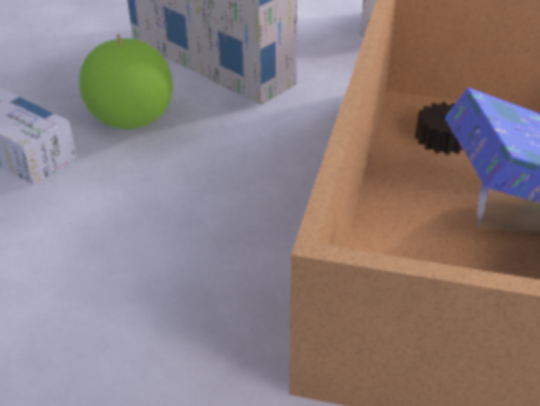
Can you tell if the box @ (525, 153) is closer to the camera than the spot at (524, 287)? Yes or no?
No.

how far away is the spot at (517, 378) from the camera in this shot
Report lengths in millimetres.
386mm.

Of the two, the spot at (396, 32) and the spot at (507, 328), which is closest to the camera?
The spot at (507, 328).

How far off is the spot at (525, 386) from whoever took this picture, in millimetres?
389mm.

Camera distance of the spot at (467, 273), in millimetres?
358mm.

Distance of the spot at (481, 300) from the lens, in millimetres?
357mm.

